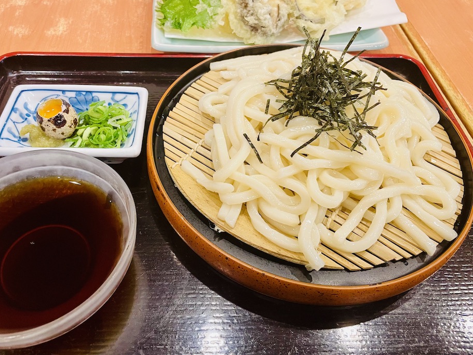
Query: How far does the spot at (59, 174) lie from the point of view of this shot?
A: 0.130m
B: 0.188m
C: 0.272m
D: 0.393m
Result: C
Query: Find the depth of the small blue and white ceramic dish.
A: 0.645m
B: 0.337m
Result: B
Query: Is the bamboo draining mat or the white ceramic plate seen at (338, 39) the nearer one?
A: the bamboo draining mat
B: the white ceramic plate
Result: A
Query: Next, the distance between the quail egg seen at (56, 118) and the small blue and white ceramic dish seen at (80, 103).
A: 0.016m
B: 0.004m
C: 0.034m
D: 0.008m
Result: C
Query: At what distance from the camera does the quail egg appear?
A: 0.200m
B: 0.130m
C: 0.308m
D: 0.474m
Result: C
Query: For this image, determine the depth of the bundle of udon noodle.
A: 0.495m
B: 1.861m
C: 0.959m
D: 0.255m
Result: D
